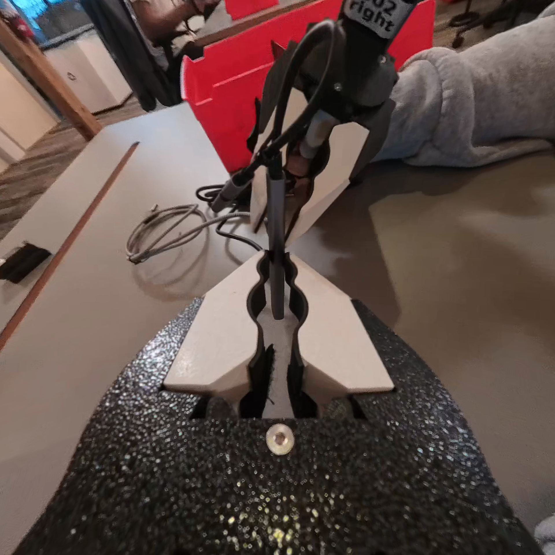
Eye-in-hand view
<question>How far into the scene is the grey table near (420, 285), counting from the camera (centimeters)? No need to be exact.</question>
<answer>19 cm</answer>
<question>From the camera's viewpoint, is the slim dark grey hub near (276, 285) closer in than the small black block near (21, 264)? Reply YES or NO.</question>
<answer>YES</answer>
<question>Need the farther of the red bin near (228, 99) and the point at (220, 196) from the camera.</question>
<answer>The red bin near (228, 99)</answer>
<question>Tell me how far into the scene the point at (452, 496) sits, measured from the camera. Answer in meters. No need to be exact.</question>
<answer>0.04 m</answer>
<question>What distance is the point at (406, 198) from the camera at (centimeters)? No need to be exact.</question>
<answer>24 cm</answer>
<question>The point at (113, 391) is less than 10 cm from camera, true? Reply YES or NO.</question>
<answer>YES</answer>
